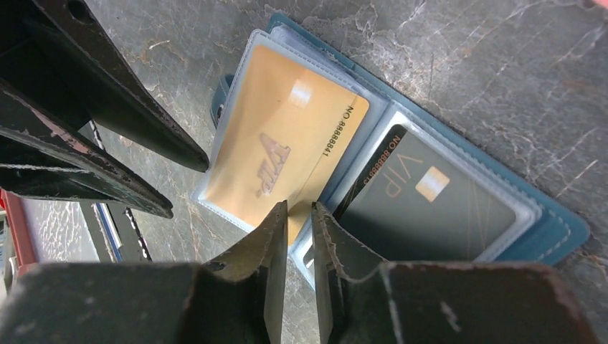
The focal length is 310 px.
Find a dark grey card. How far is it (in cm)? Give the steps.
Location: (423, 214)
Edge pixels: (374, 176), (477, 255)
Span in pixels = sqrt((477 - 374)**2 + (255 - 176)**2) = 130 px
True span ~ 4.6 cm
Distance = focal length * true span / span in pixels = 310 * 4.6 / 130 = 11.0 cm
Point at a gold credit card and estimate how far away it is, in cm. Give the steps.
Location: (296, 117)
Edge pixels: (229, 120), (331, 174)
Span in pixels = sqrt((331 - 229)**2 + (174 - 120)**2) = 115 px
True span ~ 5.5 cm
Distance = focal length * true span / span in pixels = 310 * 5.5 / 115 = 14.8 cm
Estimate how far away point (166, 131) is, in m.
0.140
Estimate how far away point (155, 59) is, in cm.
25.3
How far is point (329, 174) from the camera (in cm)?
13.8
